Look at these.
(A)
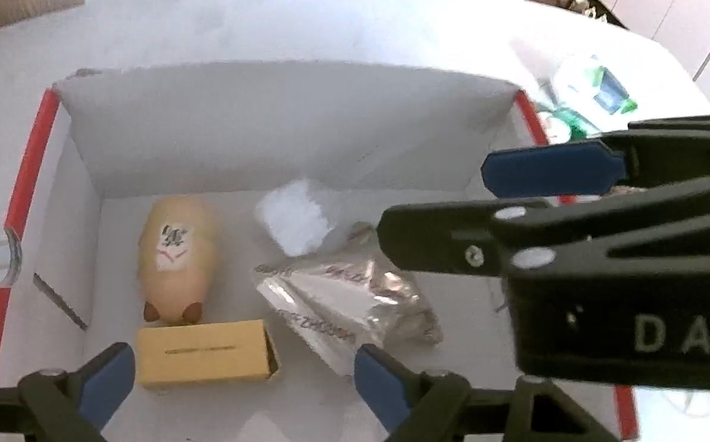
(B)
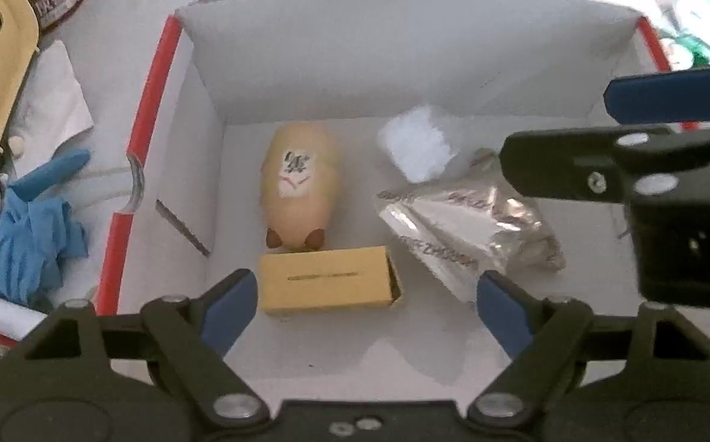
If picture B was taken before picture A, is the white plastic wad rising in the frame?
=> No.
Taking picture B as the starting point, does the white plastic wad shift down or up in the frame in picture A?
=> Down.
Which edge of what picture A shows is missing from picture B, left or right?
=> Right.
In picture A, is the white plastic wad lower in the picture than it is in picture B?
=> Yes.
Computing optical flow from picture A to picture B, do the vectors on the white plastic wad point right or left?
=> Right.
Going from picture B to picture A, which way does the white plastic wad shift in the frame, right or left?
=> Left.
